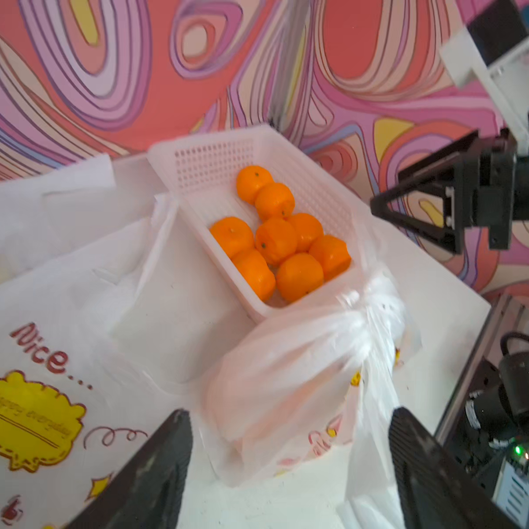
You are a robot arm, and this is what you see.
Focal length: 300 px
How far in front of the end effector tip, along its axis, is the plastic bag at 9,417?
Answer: Approximately 5.4 inches.
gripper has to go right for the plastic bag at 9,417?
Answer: no
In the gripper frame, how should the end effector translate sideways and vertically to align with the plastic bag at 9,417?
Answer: 11.1 inches to the left, 7.1 inches down.
